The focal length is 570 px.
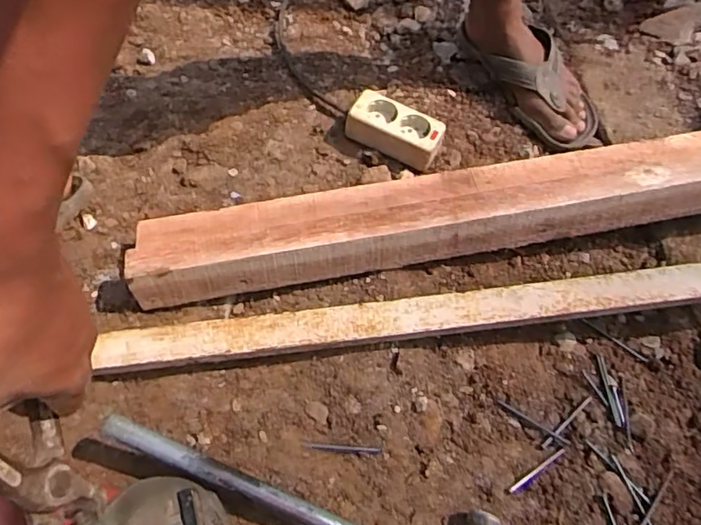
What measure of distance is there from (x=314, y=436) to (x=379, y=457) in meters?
0.061

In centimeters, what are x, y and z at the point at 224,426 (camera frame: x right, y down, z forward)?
(-11.4, 14.9, 52.0)

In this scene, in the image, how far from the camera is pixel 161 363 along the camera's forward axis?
52.2cm

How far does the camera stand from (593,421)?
553mm

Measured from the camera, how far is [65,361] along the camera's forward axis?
0.881 feet

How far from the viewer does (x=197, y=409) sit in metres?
0.528

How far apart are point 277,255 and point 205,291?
0.086m

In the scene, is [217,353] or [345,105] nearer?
[217,353]

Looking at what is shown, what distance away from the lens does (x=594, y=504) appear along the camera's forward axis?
50.7 cm

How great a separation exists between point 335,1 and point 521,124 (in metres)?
0.340

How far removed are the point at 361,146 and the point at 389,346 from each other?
268mm

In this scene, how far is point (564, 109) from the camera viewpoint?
0.748 meters

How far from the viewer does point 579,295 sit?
0.548 m

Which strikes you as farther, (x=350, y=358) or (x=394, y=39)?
(x=394, y=39)

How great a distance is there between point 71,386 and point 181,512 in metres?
0.139

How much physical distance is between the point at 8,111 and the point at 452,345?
1.473ft

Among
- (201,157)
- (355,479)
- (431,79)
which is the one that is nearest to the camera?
(355,479)

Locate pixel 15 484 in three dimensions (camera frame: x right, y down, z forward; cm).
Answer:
(-15.8, 10.5, 27.1)

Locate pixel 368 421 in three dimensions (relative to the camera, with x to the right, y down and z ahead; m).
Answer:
(0.016, 0.148, 0.531)

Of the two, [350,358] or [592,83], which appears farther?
[592,83]

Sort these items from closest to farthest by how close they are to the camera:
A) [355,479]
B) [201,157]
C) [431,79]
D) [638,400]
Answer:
[355,479] → [638,400] → [201,157] → [431,79]

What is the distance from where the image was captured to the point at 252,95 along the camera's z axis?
74.8 centimetres

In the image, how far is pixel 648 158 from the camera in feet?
2.057
